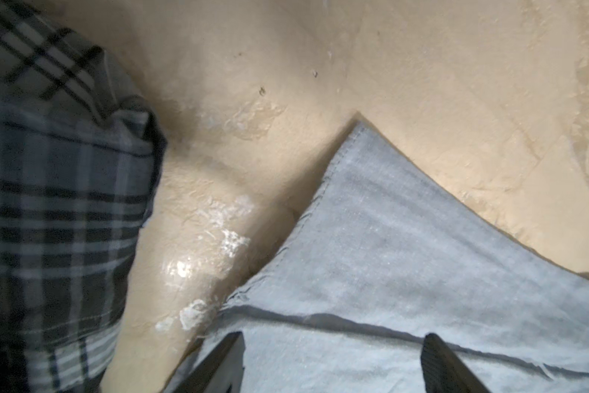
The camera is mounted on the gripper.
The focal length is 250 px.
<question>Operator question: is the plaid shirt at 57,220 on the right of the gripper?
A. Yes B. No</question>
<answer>B</answer>
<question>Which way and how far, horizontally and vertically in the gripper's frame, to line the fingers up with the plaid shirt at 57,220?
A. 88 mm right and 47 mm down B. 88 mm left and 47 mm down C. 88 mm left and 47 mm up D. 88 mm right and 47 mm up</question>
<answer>C</answer>
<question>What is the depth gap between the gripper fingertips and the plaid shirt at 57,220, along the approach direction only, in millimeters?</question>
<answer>10 mm</answer>
